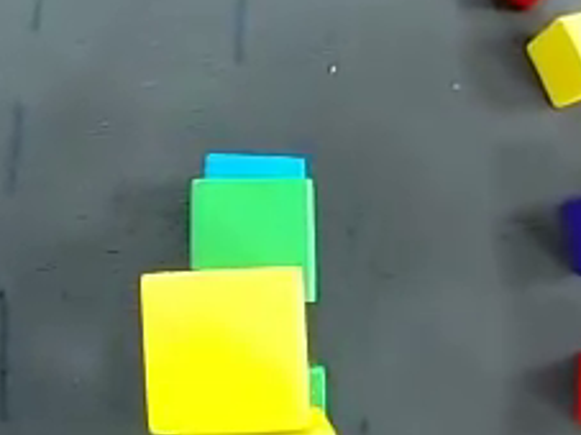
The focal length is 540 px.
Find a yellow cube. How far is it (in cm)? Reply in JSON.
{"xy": [579, 55], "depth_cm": 16.9}
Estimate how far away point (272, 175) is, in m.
0.158
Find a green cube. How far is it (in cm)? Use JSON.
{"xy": [244, 221], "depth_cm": 12.9}
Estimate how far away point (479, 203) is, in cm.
19.2
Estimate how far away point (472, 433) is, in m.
0.184
